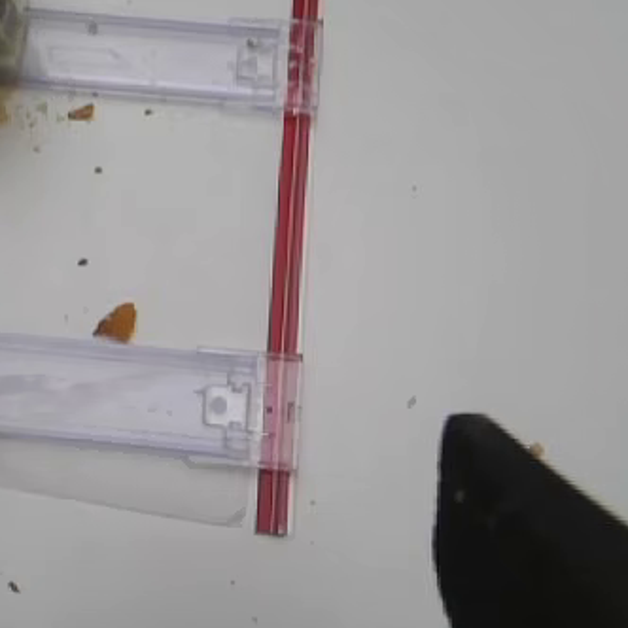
Question: How should the TCP move, along its own three axes, to reach the red strip?
(A) left by 2.5 cm, down by 11.5 cm, forward by 15.1 cm
(B) right by 2.5 cm, up by 11.5 cm, forward by 15.1 cm
(C) right by 2.5 cm, down by 11.5 cm, forward by 15.1 cm
(D) left by 2.5 cm, up by 11.5 cm, forward by 15.1 cm
Answer: (C) right by 2.5 cm, down by 11.5 cm, forward by 15.1 cm

